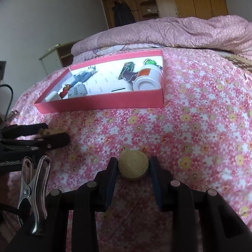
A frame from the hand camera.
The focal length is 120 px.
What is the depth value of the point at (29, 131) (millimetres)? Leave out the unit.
170
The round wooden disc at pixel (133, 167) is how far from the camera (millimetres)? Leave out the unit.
113
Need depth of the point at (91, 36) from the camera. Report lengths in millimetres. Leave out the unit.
792
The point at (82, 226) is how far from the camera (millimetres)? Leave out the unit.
43
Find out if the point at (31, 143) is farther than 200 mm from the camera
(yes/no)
no
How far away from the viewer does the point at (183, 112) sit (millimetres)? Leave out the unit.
153
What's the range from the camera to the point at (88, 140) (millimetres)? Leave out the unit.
165
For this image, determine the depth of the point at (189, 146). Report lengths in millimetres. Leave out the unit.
120
